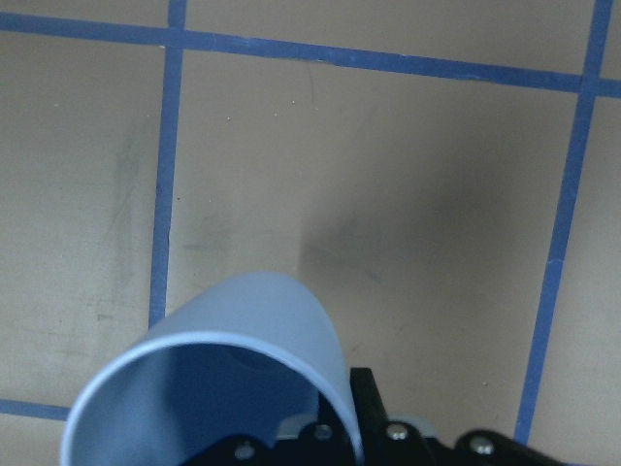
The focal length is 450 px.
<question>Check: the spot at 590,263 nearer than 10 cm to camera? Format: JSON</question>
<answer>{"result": false}</answer>
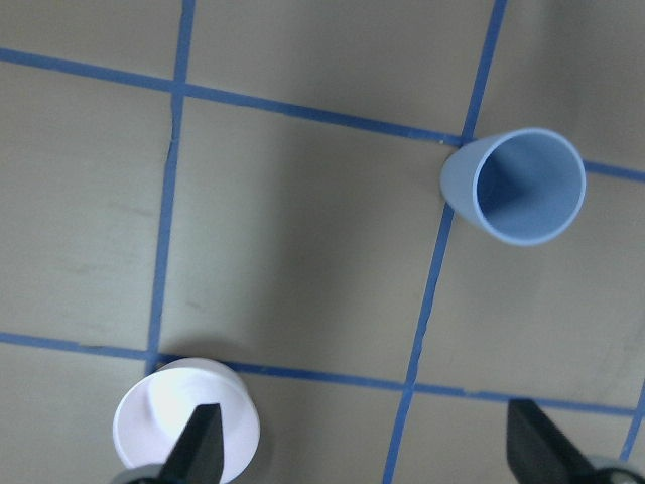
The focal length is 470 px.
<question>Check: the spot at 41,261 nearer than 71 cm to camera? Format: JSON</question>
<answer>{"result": true}</answer>
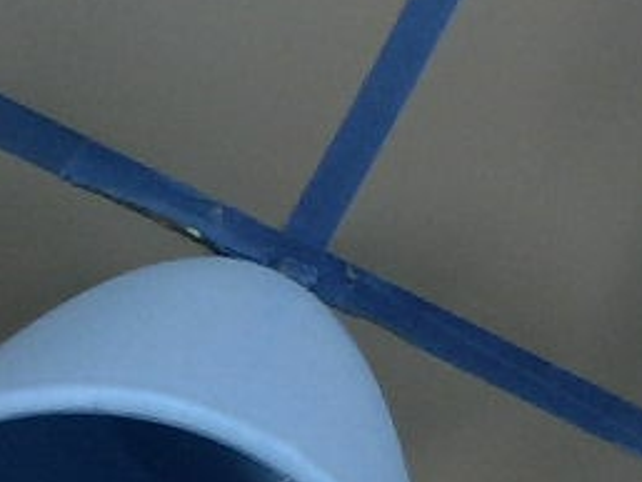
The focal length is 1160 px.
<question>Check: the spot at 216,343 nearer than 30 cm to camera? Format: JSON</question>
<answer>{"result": true}</answer>
